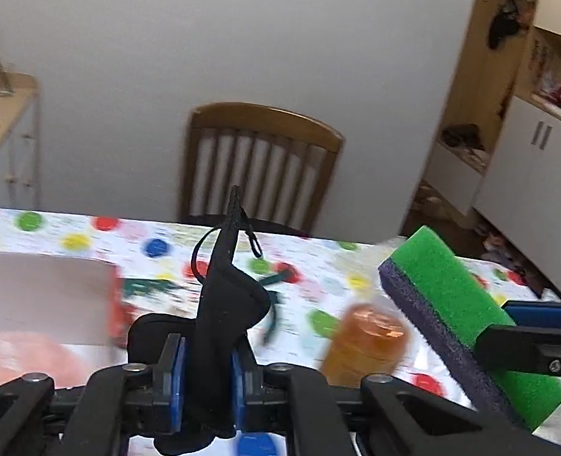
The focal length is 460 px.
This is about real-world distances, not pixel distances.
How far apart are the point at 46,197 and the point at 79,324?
3.109ft

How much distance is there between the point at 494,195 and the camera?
8.492 feet

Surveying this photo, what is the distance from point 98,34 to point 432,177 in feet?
8.717

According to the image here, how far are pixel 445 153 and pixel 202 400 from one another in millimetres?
3190

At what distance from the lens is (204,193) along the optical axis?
4.321 ft

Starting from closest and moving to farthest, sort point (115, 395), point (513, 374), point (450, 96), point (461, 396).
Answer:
point (115, 395)
point (513, 374)
point (461, 396)
point (450, 96)

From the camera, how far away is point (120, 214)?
1293mm

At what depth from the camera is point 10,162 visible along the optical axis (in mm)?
808

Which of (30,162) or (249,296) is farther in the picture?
(30,162)

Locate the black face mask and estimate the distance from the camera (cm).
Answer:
(223,312), 13.5 cm

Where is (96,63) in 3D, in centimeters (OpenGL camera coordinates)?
(-46.3, 43.1, -104.7)

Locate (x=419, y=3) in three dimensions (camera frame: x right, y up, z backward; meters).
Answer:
(0.443, 0.670, -1.211)

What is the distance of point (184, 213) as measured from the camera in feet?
4.298

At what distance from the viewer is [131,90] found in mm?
1115

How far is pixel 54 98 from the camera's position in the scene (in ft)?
3.463

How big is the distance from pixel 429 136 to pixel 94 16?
1.101 m

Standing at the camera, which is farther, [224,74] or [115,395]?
[224,74]

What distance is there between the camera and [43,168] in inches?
45.08
